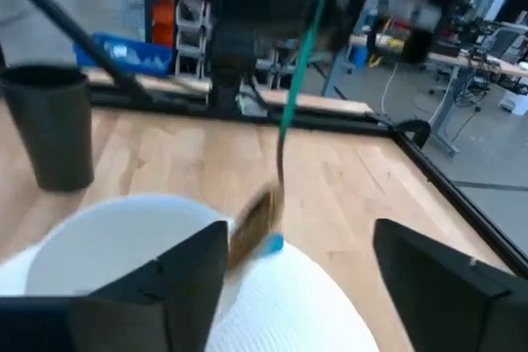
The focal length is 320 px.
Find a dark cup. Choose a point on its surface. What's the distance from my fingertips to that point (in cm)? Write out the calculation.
Where the fingertips would meet: pixel (299, 231), depth ≈ 10.9 cm
Dark cup: pixel (45, 92), depth ≈ 28.8 cm
Forward = object depth - fingertip depth = 28.8 - 10.9 = 17.9 cm
Right of the fingertips ≈ -21.6 cm
Down from the fingertips ≈ -9.7 cm
Straight-line distance = sqrt(forward^2 + right^2 + down^2) = sqrt(17.9^2 + (-21.6)^2 + (-9.7)^2) = 29.7 cm
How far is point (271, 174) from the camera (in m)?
0.48
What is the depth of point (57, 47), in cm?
269.4
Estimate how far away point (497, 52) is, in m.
3.40
